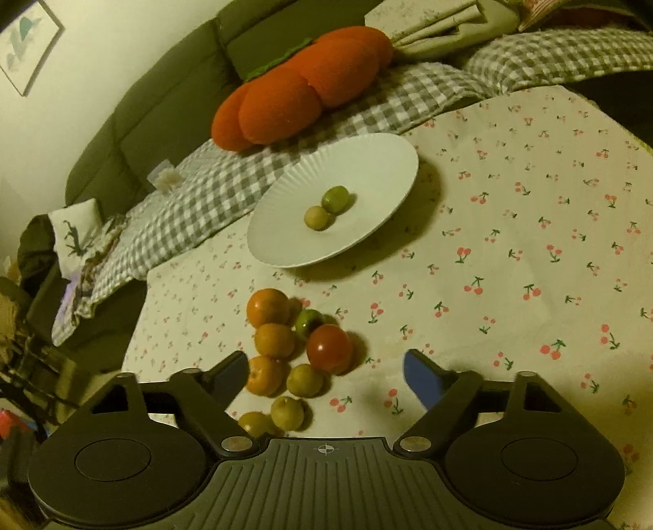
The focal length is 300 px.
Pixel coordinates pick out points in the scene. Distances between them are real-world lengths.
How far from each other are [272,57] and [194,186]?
52.6 centimetres

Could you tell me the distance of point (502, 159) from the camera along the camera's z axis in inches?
10.25

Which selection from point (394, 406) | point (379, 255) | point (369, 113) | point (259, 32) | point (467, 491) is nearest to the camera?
point (467, 491)

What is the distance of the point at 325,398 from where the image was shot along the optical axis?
216 millimetres

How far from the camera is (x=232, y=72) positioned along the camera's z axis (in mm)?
765

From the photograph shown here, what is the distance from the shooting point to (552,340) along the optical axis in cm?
15.0

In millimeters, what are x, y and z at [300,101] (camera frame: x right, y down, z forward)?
(-37, -248, 365)

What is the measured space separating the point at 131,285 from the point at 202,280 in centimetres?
32.5

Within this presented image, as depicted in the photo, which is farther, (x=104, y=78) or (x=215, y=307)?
(x=104, y=78)

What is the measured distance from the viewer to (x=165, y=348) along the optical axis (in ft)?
1.239

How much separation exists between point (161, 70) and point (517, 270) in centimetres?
119.2

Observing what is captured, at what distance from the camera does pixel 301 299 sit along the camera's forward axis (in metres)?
0.291

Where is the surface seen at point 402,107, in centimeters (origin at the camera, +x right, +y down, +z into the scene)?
(10.3, -24.3, 36.3)

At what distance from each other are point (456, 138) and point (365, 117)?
0.451ft

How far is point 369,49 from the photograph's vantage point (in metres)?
0.344

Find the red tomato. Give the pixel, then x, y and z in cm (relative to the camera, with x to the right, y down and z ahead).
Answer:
(330, 348), at (0.2, 4.6, 20.9)

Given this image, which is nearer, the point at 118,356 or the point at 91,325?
the point at 91,325

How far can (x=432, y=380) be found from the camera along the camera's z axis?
0.098 m
